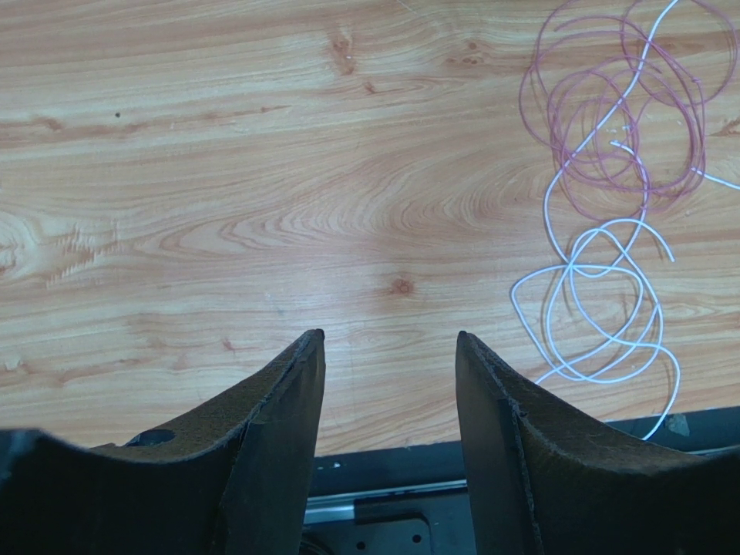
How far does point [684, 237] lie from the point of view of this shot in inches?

13.8

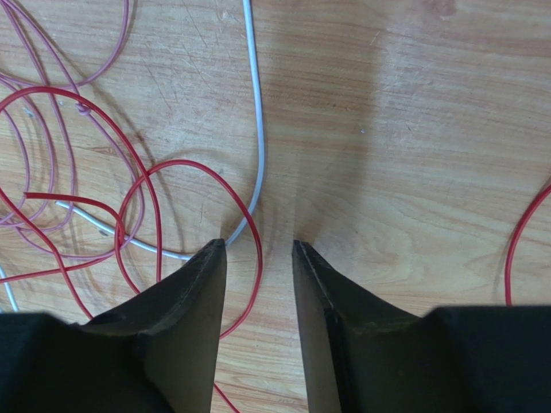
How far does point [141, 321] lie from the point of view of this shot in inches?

2.7

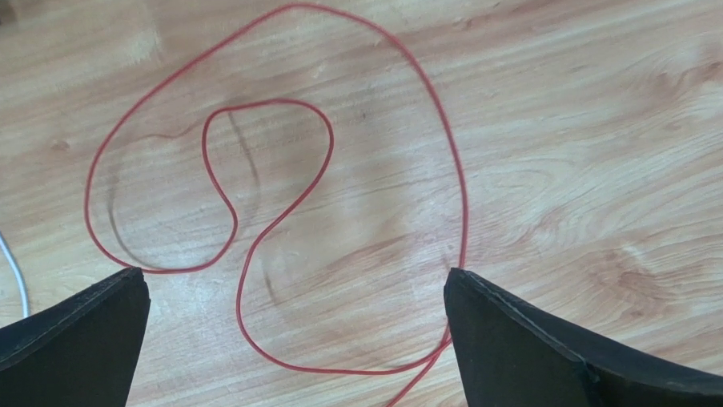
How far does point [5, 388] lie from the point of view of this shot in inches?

2.8

